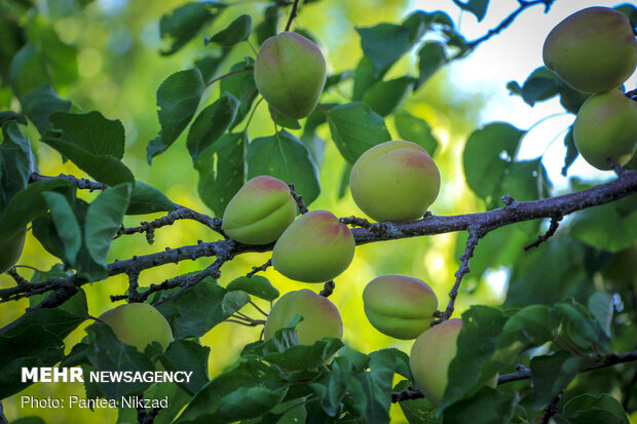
(1) From the green apricot at (395, 182), how far is the green leaf at (474, 353)? Answer in metres.
Solution: Roughly 0.104 meters in a straight line.
(2) Quick check: width of the green apricot at (395, 182)? Answer in metres.
Solution: Somewhere near 0.040 meters.
(3) Length of the small twig at (461, 270)? Answer in metres.
Solution: It measures roughly 0.050 meters.
(4) What's the small twig at (461, 270)'s width? Answer in metres.
Solution: Looks like 0.005 meters.
(5) how far away is the small twig at (461, 270) from the camera in this shot
Answer in metres.
Solution: 0.425 meters from the camera.
